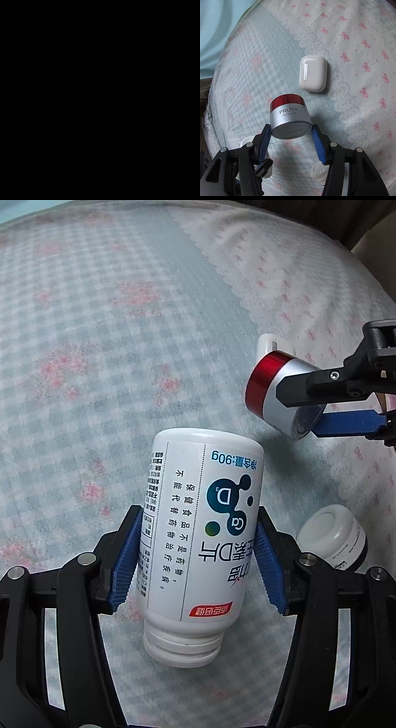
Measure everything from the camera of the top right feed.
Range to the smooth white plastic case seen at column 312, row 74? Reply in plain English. The camera is 132 millimeters from the smooth white plastic case seen at column 312, row 74.
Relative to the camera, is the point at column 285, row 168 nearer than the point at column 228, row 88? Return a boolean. True
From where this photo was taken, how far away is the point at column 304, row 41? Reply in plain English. 147 millimeters from the camera.
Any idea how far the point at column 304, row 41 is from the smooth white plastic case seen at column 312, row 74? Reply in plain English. 69 millimeters
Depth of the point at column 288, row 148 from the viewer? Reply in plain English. Roughly 191 millimeters.
